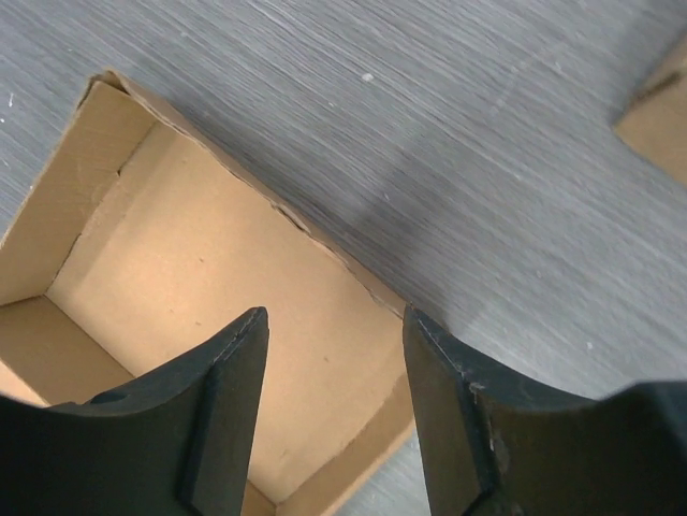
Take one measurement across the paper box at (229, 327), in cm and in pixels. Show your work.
Real size: about 26.4 cm
Edge pixels: (20, 210), (410, 428)
Size in pixels = sqrt((410 - 20)^2 + (428 - 210)^2) = 447 px
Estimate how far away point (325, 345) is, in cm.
28.7
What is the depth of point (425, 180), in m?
0.265
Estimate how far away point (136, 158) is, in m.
0.300
